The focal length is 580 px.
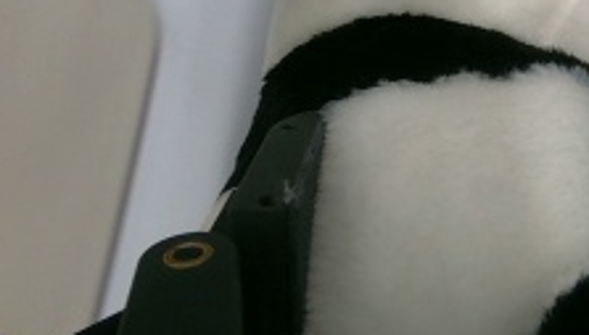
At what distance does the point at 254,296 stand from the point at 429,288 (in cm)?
2.4

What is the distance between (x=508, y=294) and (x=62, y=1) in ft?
0.644

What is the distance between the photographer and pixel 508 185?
0.269 feet

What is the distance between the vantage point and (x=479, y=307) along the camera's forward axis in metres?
0.077

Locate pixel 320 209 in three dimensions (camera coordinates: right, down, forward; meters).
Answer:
(0.004, 0.007, 0.091)

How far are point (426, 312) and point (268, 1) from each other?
0.224 m

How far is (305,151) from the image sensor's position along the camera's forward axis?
90 millimetres

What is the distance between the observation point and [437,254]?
0.082 metres

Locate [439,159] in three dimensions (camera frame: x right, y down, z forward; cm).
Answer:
(2.3, -0.1, 8.8)

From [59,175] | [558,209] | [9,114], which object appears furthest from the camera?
[59,175]

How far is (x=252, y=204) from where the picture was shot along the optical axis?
0.078 metres

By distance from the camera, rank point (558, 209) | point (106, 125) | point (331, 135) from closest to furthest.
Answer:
point (558, 209), point (331, 135), point (106, 125)

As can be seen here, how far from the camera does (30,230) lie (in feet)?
0.715

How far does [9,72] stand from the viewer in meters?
0.199

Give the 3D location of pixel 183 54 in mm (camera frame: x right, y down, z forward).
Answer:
(-52, -55, 284)

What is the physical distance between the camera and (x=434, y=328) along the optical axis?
79mm

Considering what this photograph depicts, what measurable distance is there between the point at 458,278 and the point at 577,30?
0.178 feet

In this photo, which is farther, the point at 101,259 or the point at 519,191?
the point at 101,259

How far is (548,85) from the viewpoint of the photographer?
89 mm

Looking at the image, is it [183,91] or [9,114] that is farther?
[183,91]

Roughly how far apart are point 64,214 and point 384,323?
0.181 meters

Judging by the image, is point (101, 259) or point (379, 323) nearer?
point (379, 323)

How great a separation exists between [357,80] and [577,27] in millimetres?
43
